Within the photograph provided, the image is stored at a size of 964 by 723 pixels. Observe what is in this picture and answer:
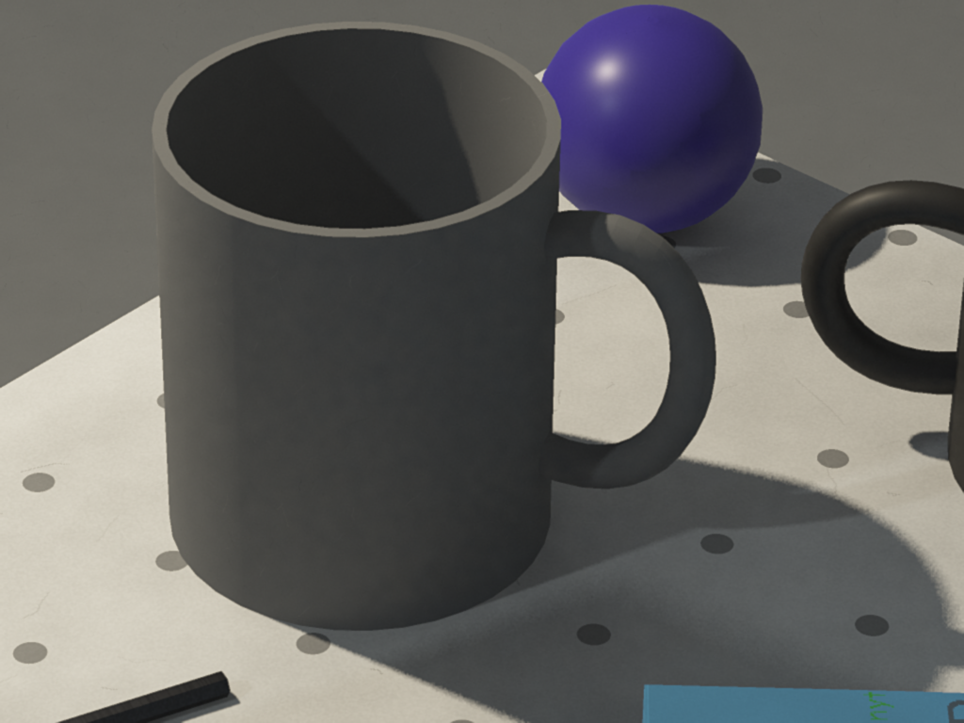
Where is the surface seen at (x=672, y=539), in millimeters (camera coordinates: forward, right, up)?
(858, 43, -40)

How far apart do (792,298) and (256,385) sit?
0.19m

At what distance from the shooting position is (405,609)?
32.61 inches

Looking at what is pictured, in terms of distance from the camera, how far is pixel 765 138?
9.006ft

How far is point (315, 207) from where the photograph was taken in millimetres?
864

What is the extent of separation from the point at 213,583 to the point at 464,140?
4.42 inches

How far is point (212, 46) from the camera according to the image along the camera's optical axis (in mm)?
2842

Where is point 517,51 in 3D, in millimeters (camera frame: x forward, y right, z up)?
(2842, 26, 231)

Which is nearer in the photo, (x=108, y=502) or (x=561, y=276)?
(x=108, y=502)

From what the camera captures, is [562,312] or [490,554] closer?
[490,554]

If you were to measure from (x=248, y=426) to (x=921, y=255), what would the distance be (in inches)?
8.65

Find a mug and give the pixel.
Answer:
[380, 345]

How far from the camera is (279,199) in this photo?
85.9cm

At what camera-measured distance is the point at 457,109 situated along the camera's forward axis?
84.4 cm

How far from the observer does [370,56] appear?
0.84 metres

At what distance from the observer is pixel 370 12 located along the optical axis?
2886 millimetres

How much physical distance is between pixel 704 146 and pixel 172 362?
6.63 inches

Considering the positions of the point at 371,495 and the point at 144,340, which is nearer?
the point at 371,495
